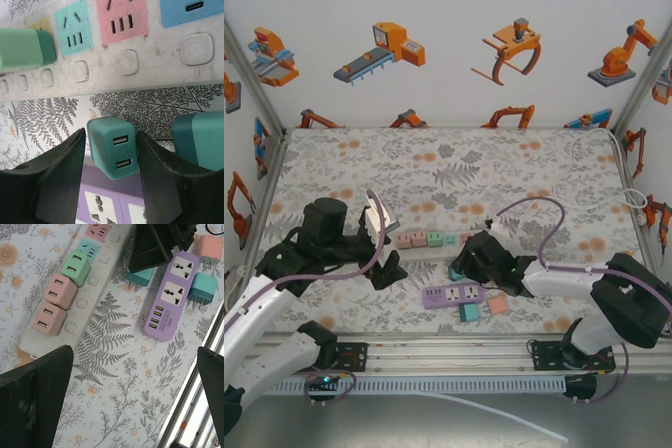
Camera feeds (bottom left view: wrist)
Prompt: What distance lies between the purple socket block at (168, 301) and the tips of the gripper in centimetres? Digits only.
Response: 20.0

